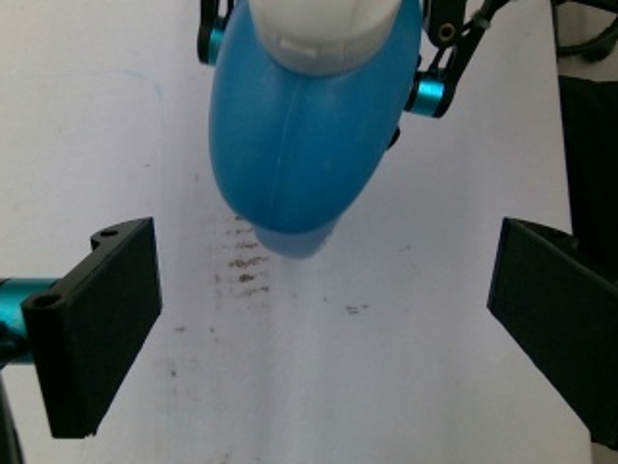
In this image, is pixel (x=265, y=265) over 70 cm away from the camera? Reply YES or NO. NO.
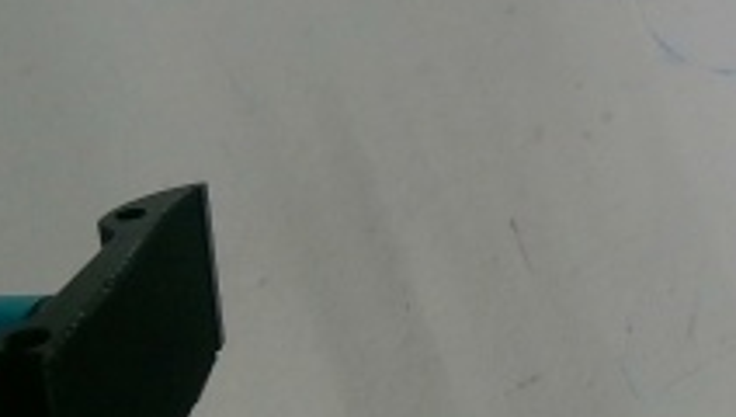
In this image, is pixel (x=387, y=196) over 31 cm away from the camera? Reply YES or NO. NO.
